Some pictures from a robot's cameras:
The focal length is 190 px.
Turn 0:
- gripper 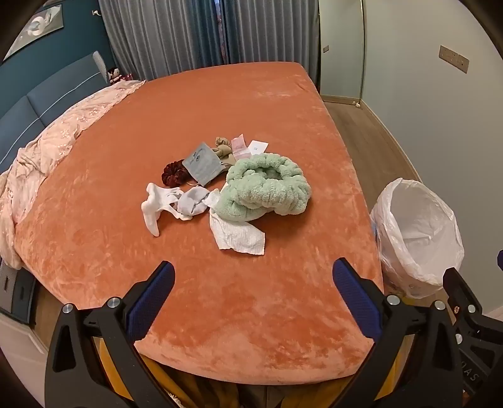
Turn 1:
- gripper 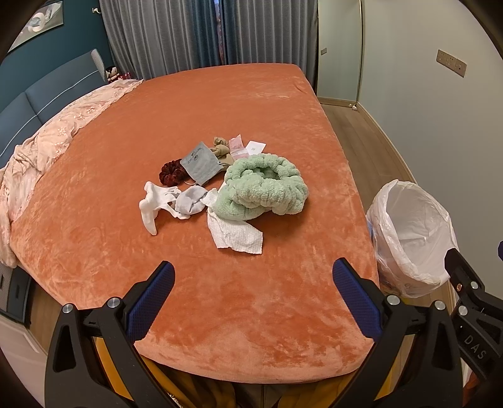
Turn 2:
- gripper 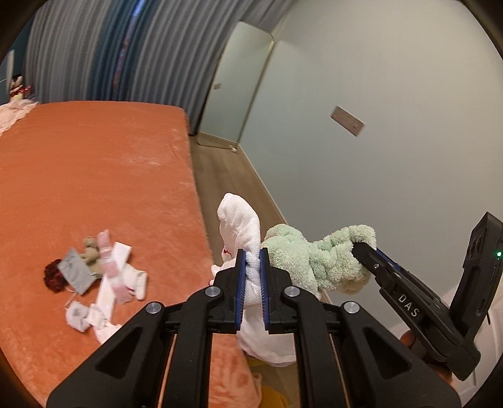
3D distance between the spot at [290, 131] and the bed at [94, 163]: 134.8 cm
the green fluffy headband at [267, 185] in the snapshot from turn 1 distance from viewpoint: 28.4 cm
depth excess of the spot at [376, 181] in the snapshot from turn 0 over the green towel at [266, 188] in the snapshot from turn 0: 76.3 cm
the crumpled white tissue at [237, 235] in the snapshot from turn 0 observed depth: 31.8 cm
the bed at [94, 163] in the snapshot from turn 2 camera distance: 56.9 cm
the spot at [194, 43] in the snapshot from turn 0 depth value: 143.8 cm
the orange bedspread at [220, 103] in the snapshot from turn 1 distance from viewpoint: 72.5 cm
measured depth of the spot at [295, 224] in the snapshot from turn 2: 139.1 cm
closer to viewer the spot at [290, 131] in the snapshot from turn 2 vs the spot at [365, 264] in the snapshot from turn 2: the spot at [365, 264] in the snapshot from turn 2
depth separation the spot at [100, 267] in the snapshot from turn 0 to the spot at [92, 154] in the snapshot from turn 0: 33.4 cm
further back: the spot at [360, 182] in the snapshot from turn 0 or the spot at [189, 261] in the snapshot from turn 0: the spot at [360, 182] in the snapshot from turn 0
